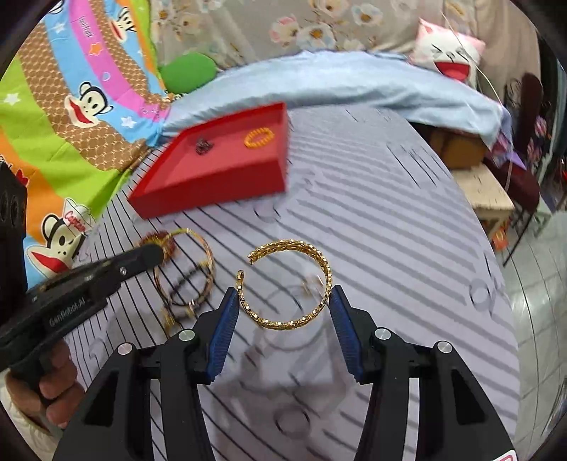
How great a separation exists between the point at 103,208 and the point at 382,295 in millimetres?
631

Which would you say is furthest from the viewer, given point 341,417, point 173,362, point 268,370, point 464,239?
point 464,239

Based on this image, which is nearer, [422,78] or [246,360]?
[246,360]

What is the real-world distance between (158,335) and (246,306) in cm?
13.0

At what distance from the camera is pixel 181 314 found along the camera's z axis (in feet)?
0.628

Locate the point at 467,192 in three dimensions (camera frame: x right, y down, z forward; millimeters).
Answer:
(587, -149, 511)

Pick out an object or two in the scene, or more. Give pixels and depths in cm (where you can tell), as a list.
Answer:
- gold woven cuff [287, 284]: 19.0 cm
- thin gold bangle [202, 259]
- orange bead bracelet [259, 137]
- red tray [213, 193]: 26.0 cm
- dark chain [203, 144]
- cartoon-print quilt [71, 106]

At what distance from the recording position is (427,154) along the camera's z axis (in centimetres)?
26.2

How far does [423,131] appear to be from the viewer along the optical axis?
18.83 inches

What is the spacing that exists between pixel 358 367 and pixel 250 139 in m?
0.405

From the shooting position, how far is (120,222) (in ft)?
1.073

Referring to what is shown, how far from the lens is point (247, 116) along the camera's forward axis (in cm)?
39.3

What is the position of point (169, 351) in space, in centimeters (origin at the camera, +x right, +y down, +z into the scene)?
(-4.1, 4.1, 6.4)

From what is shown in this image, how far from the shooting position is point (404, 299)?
15.5cm

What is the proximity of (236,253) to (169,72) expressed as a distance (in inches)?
49.06

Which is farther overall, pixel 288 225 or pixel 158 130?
pixel 158 130

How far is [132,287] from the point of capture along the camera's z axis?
225 mm

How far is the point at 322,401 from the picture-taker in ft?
0.403
